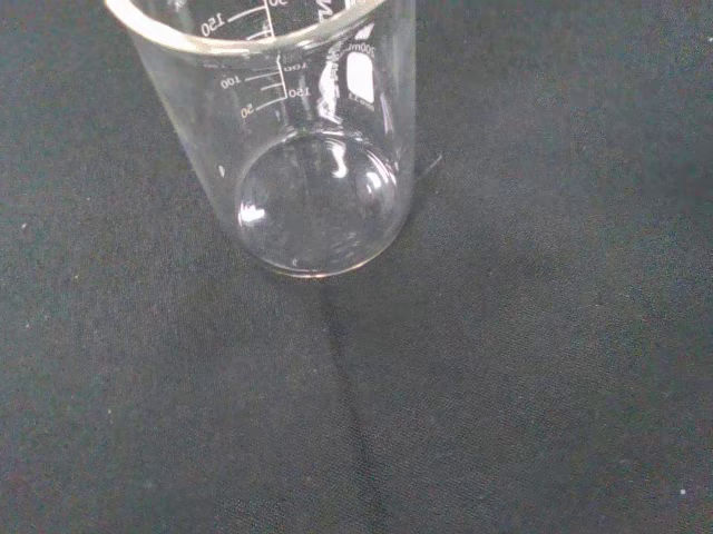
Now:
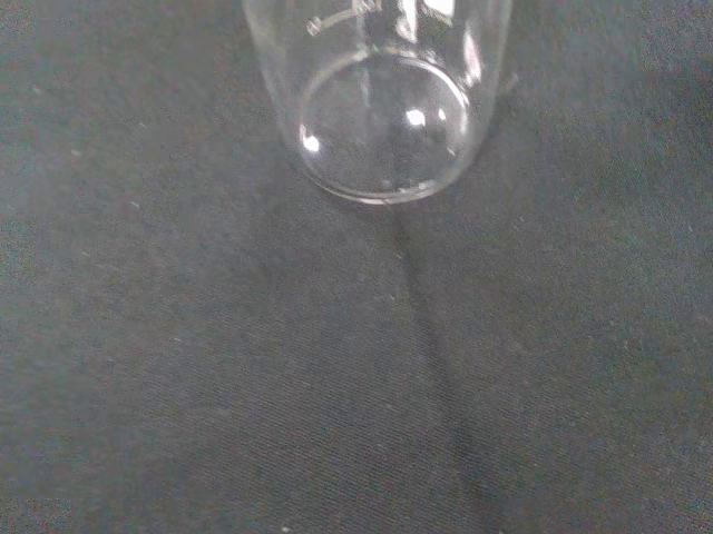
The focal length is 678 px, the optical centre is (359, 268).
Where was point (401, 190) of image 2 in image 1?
[329, 265]
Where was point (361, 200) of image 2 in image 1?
[291, 274]
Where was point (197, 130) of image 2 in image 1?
[140, 204]
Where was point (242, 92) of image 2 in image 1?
[184, 168]
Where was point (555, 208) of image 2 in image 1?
[472, 283]
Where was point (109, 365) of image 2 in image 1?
[43, 437]
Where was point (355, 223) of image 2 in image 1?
[285, 296]
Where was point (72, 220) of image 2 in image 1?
[16, 293]
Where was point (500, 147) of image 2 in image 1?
[424, 223]
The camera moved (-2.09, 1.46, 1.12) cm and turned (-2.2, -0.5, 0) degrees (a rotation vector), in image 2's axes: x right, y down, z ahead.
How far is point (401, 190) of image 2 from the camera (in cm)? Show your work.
Same point in image 1: (329, 265)
Lens distortion: small
Without the rotation = (329, 265) rotated by (2.2, 0.5, 0) degrees = (335, 239)
Shift in x = 335 − 401 = -66 px
Pixels from centre = 335 − 359 = -24 px
Depth = (focal length × move right − pixels from centre × move ahead) ÷ shift = (678 × (-2.09) − (-24) × 1.12) ÷ (-66) = (-1417.02 − (-26.88)) ÷ (-66) = -1390.14 ÷ (-66) = 21.1 cm
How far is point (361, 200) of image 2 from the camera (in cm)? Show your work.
Same point in image 1: (291, 274)
Lens distortion: small
Without the rotation = (291, 274) rotated by (2.2, 0.5, 0) degrees = (297, 248)
Shift in x = 297 − 361 = -64 px
Pixels from centre = 297 − 359 = -62 px
Depth = (focal length × move right − pixels from centre × move ahead) ÷ shift = (678 × (-2.09) − (-62) × 1.12) ÷ (-64) = (-1417.02 − (-69.44)) ÷ (-64) = -1347.58 ÷ (-64) = 21.1 cm
